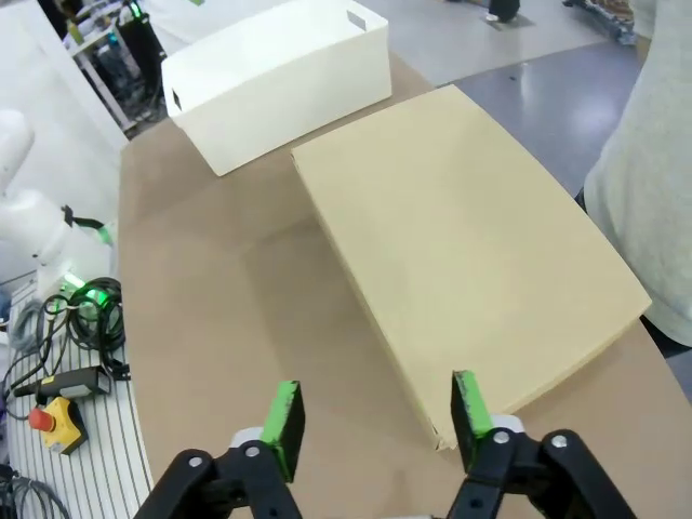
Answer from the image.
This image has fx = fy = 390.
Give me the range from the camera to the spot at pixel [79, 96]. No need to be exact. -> ~1.37 m.
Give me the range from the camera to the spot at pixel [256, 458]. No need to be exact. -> ~0.10 m.
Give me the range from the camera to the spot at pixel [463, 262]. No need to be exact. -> ~0.31 m.
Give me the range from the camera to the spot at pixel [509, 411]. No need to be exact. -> ~0.26 m.
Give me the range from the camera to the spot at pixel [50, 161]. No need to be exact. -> ~1.42 m.
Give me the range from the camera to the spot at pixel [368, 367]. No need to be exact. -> ~0.41 m.
